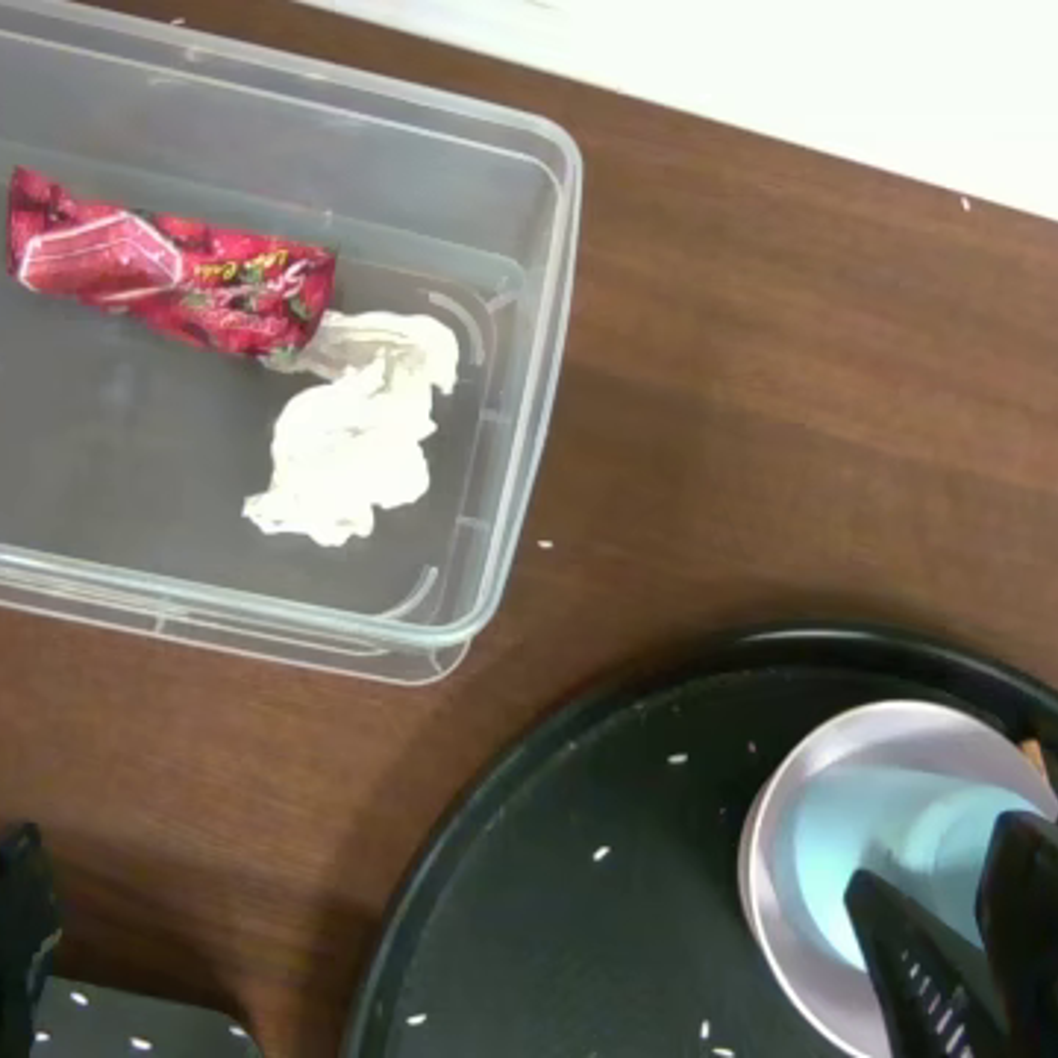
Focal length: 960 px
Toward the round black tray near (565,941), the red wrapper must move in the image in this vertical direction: down.
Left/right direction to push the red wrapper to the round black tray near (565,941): right.
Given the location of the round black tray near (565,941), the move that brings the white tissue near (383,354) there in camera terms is 7.0cm to the right, 21.9cm down and 2.6cm back.
